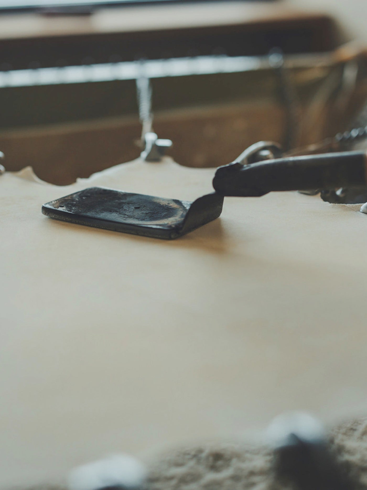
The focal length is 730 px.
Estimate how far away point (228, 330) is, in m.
0.339
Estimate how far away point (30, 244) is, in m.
0.400
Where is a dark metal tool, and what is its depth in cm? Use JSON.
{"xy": [134, 212], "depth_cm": 41.8}
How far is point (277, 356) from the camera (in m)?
0.327
